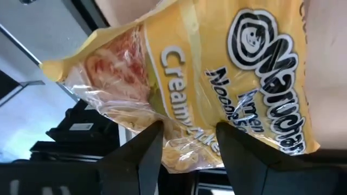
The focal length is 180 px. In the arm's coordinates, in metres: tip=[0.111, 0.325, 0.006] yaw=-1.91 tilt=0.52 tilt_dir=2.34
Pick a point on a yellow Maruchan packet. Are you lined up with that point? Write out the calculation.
Yellow Maruchan packet: at (217, 87)
Spot straight below the gripper: (192, 128)
Gap right in the picture ≈ 0.009 m
Gap up in the picture ≈ 0.035 m
Picture right, in the arm's axes = (cos(yaw), sin(yaw)) = (cos(-1.91), sin(-1.91)) = (-0.333, -0.943)
Picture up, in the arm's axes = (-sin(yaw), cos(yaw)) = (0.943, -0.333)
Move = gap right × picture right + gap up × picture up = 0.009 × (-0.333, -0.943) + 0.035 × (0.943, -0.333) = (0.030, -0.020) m
Target = tip + move = (0.111, 0.325) + (0.030, -0.020) = (0.141, 0.305) m
Length of the move = √(0.030² + (-0.020)²) = 0.036 m
Lined up (within 0.02 m)? 0.036 ≥ 0.02, so no
